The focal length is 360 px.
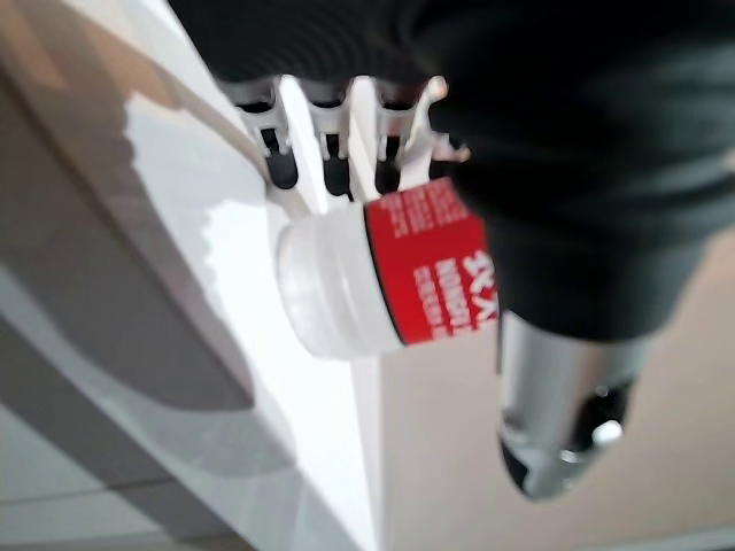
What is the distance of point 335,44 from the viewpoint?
2.60 inches

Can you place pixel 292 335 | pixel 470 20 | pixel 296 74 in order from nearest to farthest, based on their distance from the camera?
pixel 470 20 → pixel 296 74 → pixel 292 335

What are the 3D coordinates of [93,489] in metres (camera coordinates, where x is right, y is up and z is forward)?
(-0.093, -0.064, 0.120)

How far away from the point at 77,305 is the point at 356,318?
96 millimetres

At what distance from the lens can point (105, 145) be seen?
3.55 inches

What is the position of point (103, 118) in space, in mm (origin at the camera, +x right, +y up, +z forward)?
(-68, 44, 91)

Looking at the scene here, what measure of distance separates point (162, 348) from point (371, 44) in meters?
0.096

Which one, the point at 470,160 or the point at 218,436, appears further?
the point at 218,436

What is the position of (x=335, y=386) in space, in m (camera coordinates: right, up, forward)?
(-0.023, -0.054, 0.216)

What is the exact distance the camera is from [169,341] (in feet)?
0.349

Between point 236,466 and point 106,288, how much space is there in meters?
0.082

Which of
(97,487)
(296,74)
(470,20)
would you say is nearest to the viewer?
(470,20)

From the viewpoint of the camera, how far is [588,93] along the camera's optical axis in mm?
45

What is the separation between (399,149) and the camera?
16.9 centimetres

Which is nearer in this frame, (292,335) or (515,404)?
(515,404)

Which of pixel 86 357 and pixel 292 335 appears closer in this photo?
pixel 86 357

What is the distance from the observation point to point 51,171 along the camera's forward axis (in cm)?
7.9

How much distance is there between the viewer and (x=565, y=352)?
0.223ft

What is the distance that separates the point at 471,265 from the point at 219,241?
3.78 inches

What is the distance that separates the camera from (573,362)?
0.069m

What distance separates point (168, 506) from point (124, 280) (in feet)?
0.294

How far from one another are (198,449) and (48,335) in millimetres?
59

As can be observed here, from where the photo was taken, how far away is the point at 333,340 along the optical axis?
0.555 feet
